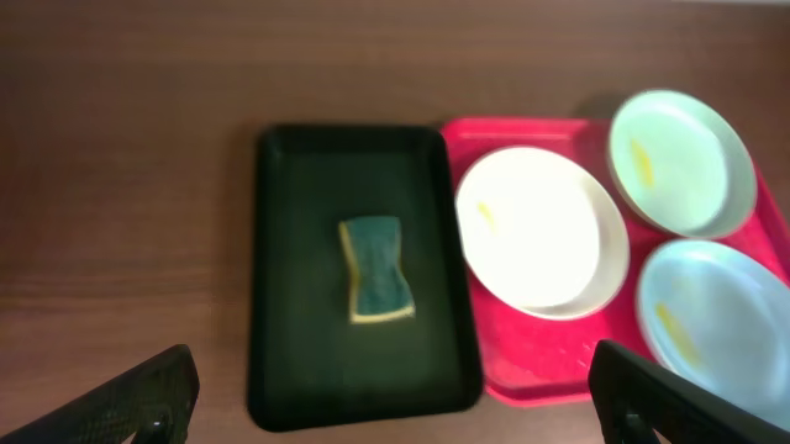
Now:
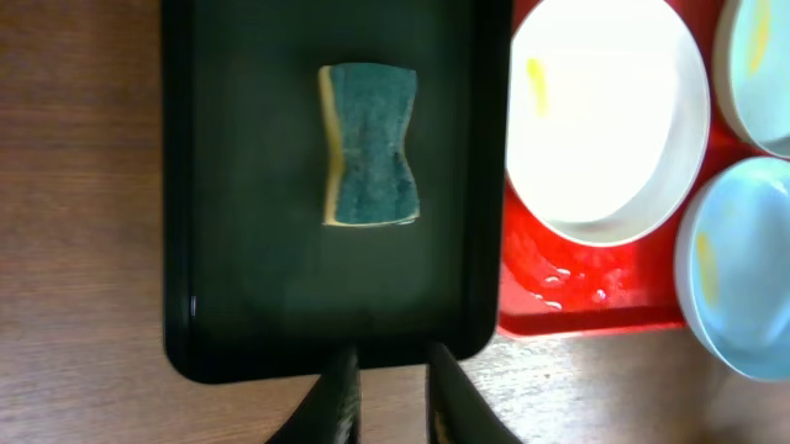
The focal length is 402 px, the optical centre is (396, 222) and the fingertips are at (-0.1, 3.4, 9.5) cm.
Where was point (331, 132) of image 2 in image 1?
[349, 259]
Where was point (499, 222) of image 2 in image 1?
[468, 304]
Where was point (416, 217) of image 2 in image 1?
[414, 309]
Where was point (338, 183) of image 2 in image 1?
[357, 291]
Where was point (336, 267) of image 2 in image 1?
[361, 353]
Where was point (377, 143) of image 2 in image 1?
[378, 261]
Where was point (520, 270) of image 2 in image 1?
[507, 350]
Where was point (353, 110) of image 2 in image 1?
[361, 243]
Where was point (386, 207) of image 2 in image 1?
[389, 301]
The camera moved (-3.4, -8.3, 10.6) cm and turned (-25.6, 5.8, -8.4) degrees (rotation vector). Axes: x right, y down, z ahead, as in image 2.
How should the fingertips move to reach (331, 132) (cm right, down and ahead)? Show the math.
In image 1: (349, 259)
Lens distortion: small
Without the rotation = (349, 259) rotated by (25.6, -5.8, 8.4) degrees = (311, 61)
Disparity in y = 61 − 132 = -71 px
Pixels from centre = 61 − 222 = -161 px
Depth = (focal length × move down − pixels from centre × move ahead) ÷ disparity = (402 × (-8.3) − (-161) × 10.6) ÷ (-71) = (-3336.6 − (-1706.6)) ÷ (-71) = -1630 ÷ (-71) = 23.0 cm
Right of the camera = (x − centre x) × depth ÷ focal length = (331 − 396) × 23.0 ÷ 402 = -3.7 cm
Down from the camera = (y − centre y) × depth ÷ focal length = (132 − 222) × 23.0 ÷ 402 = -5.1 cm
Offset = (right, down, depth) − fingertips = (-3.7, -5.1, 23.0) − (-0.1, 3.4, 9.5) = (-3.6, -8.5, 13.5) cm
Between the fingers? no
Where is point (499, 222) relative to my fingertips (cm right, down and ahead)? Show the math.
In image 1: (468, 304)
Lens distortion: small
Without the rotation = (468, 304) rotated by (25.6, -5.8, 8.4) degrees = (427, 129)
Disparity in y = 129 − 222 = -93 px
Pixels from centre = 129 − 222 = -93 px
Depth = (focal length × move down − pixels from centre × move ahead) ÷ disparity = (402 × (-8.3) − (-93) × 10.6) ÷ (-93) = (-3336.6 − (-985.8)) ÷ (-93) = -2350.8 ÷ (-93) = 25.3 cm
Right of the camera = (x − centre x) × depth ÷ focal length = (499 − 396) × 25.3 ÷ 402 = 6.5 cm
Down from the camera = (y − centre y) × depth ÷ focal length = (222 − 222) × 25.3 ÷ 402 = 0.0 cm
Offset = (right, down, depth) − fingertips = (6.5, 0.0, 25.3) − (-0.1, 3.4, 9.5) = (6.6, -3.4, 15.8) cm
Between the fingers? no
